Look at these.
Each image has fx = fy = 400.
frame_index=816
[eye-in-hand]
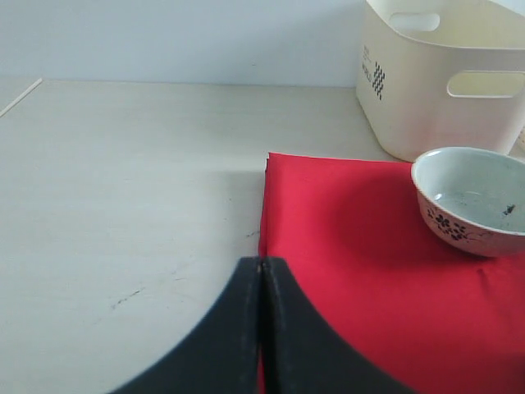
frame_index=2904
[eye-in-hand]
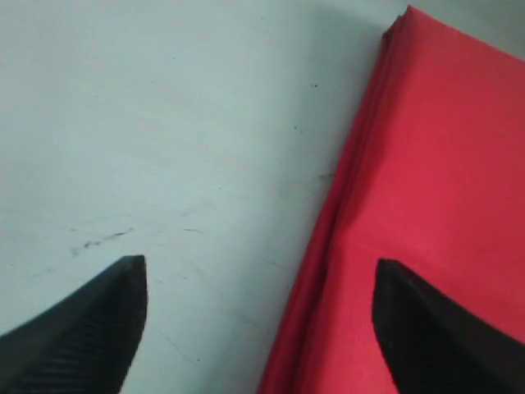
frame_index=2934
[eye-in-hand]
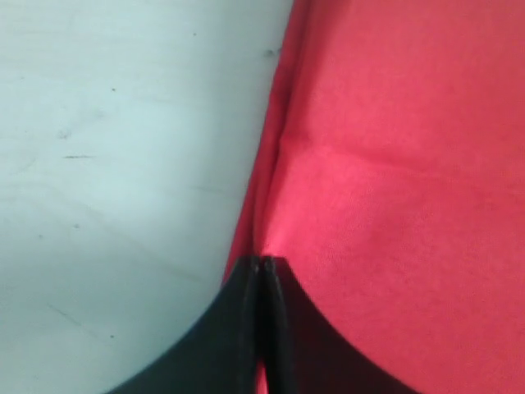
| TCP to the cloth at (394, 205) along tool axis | 1.0 inches |
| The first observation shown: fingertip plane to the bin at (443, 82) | 12.4 inches |
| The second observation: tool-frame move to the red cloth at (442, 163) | right: 3.7 inches, up: 0.2 inches and forward: 4.0 inches |
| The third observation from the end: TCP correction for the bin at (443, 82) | right: 7.1 inches and up: 0.8 inches |
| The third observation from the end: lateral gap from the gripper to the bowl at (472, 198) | right: 7.6 inches |
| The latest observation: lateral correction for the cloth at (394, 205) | right: 1.7 inches |
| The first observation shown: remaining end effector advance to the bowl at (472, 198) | 9.7 inches |
